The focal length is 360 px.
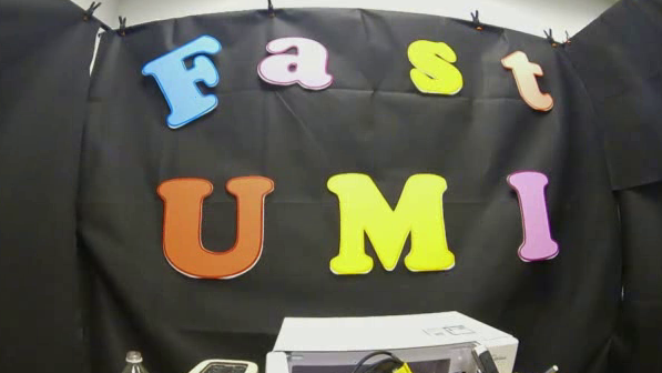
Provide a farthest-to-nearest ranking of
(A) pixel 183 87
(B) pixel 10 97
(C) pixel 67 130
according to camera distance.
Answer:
(A) pixel 183 87, (C) pixel 67 130, (B) pixel 10 97

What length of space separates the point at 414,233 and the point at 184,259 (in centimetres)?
59.8

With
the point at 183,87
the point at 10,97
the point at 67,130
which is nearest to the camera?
the point at 10,97

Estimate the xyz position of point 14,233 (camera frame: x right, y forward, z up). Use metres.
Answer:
(-0.752, 0.597, -0.103)

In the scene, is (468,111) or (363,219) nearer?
(363,219)

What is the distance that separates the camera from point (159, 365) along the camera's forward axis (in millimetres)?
755

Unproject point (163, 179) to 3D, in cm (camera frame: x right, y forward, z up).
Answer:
(-45.0, 88.7, 3.1)

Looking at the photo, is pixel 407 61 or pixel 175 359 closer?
pixel 175 359

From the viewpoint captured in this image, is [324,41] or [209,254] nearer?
[209,254]

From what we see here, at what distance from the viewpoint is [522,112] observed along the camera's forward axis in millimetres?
1031

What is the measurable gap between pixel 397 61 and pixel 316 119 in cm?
36.5

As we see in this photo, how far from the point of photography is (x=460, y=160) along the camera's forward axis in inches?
38.41

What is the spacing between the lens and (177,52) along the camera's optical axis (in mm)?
997

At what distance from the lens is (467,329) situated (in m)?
0.561

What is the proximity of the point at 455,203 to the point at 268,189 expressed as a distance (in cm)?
50.3

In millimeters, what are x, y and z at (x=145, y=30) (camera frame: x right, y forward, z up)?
(-596, 1016, 654)

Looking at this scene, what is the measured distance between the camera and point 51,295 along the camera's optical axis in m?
0.662

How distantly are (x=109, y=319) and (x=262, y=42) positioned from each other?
1057mm

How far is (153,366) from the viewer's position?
75.4 centimetres

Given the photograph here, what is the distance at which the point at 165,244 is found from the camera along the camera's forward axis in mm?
832

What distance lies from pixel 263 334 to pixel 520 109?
109.6 centimetres

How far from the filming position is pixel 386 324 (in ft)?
2.100

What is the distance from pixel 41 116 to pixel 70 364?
807 millimetres
